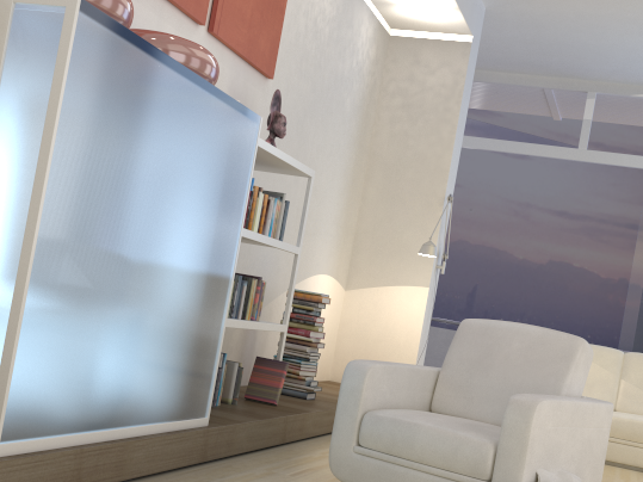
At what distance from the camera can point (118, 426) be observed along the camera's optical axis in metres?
3.81

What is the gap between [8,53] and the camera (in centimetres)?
319

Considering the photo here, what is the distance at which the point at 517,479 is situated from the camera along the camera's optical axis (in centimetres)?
409

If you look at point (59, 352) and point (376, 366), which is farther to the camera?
point (376, 366)

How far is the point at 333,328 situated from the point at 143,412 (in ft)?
16.3

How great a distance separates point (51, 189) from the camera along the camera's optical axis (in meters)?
3.15

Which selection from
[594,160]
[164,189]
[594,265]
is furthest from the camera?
[594,265]

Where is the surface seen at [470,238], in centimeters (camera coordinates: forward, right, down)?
(1642, 228, -4)

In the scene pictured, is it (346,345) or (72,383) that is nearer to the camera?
(72,383)

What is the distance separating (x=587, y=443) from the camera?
4.54 metres

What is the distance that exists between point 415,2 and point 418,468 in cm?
491

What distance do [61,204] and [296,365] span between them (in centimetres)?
382

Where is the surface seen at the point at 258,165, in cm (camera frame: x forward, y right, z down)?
(613, -37, -44)

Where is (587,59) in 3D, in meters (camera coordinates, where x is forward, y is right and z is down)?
(10.44, 2.56, -1.75)

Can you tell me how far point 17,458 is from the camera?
3.12 meters

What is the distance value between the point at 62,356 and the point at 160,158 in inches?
33.6

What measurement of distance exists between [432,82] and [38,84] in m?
6.25

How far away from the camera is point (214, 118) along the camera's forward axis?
422 cm

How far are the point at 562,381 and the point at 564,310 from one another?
12776 mm

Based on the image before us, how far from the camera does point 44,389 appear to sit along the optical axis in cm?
328

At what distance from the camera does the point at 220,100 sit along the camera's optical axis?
4.26 m

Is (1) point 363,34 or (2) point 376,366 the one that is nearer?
(2) point 376,366

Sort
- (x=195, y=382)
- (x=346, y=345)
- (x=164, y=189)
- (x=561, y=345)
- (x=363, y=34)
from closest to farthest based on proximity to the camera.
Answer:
(x=164, y=189) → (x=195, y=382) → (x=561, y=345) → (x=363, y=34) → (x=346, y=345)
